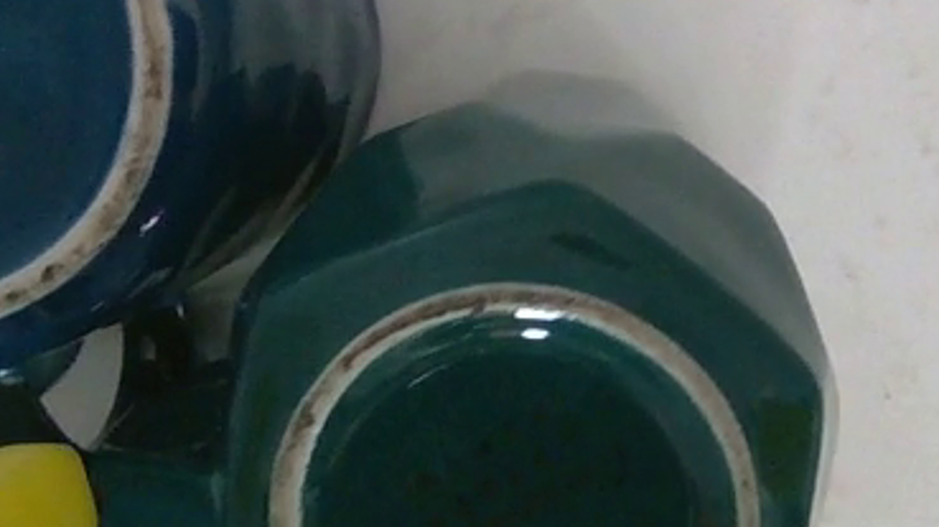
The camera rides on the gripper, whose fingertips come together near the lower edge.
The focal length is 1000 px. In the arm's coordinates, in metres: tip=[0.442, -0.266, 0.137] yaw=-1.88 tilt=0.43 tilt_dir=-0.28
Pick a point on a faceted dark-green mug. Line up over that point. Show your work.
Faceted dark-green mug: at (530, 355)
Spot straight below the gripper: (561, 497)
Gap right in the picture ≈ -0.003 m
Gap up in the picture ≈ 0.014 m
Picture right, in the arm's axes = (cos(yaw), sin(yaw)) = (cos(-1.88), sin(-1.88)) = (-0.304, -0.953)
Picture up, in the arm's axes = (-sin(yaw), cos(yaw)) = (0.953, -0.304)
Move = gap right * picture right + gap up * picture up = -0.003 * (-0.304, -0.953) + 0.014 * (0.953, -0.304) = (0.014, -0.001) m
New position = tip + move = (0.442, -0.266) + (0.014, -0.001) = (0.456, -0.267) m
Length of the move = sqrt(0.014^2 + (-0.001)^2) = 0.014 m
Lined up already (within 0.02 m)? 0.014 < 0.02, so yes
